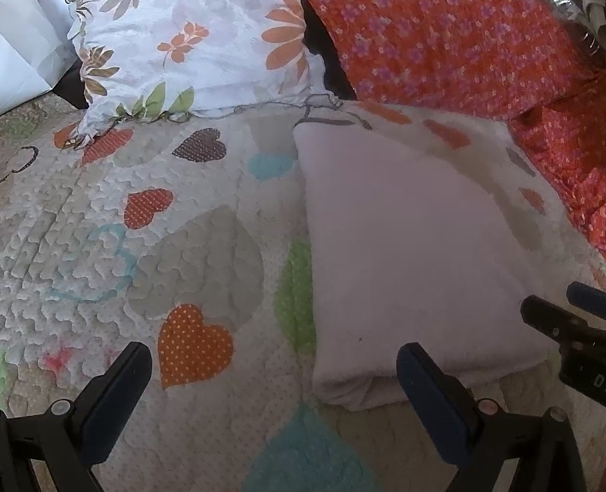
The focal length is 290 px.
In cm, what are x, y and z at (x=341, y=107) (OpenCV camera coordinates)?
(6.8, -22.9, 44.0)

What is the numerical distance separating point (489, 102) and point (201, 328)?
72.3 cm

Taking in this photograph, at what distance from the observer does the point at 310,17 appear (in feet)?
1.296

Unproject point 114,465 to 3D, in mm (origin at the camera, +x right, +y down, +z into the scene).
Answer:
(-110, 133, 109)

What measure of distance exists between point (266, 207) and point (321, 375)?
6.92 inches

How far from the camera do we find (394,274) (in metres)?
0.178

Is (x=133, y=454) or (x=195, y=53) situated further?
(x=195, y=53)

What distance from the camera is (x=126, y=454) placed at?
0.117 metres

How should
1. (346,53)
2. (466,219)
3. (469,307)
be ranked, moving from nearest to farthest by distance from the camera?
(469,307), (466,219), (346,53)

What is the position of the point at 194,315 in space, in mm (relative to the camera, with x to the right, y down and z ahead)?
(-77, 49, 193)

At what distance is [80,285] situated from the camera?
0.646 feet

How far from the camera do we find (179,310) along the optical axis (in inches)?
7.63

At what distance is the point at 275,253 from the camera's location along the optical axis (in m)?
0.239

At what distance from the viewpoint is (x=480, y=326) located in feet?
0.547

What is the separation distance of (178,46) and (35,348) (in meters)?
0.429

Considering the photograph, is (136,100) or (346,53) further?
(346,53)

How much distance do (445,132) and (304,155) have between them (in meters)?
0.312

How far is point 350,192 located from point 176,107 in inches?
12.59

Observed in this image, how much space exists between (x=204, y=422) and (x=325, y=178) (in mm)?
201

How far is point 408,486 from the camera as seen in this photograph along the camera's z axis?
0.400 feet

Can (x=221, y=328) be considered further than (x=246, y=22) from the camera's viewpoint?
No

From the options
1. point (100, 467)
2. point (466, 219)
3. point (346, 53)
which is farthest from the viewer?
point (346, 53)

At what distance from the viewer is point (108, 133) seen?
0.356m
